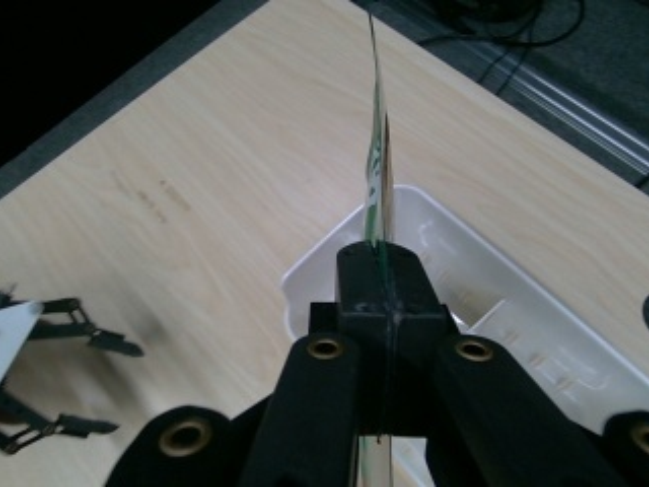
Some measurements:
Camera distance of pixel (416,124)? 456 mm
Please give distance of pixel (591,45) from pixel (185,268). 1380 mm
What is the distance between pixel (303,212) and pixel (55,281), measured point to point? 253 mm
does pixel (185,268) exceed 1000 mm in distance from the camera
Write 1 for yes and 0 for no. 0
